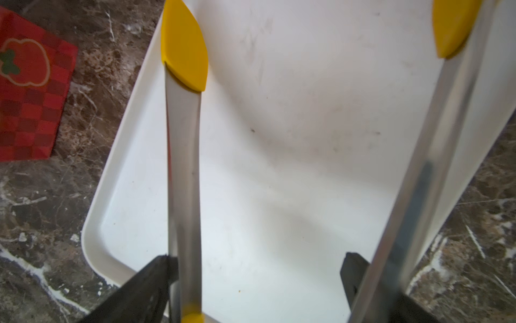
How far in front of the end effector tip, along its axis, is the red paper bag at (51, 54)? around 10.9 cm
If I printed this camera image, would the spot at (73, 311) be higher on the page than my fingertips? no
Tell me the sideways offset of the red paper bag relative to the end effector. left 17.6 cm
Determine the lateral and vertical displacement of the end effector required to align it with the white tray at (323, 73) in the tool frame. right 5.3 cm, then up 8.1 cm
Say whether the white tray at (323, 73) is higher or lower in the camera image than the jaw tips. higher
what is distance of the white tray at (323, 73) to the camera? around 14.8 cm
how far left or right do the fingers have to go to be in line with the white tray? right 5.3 cm
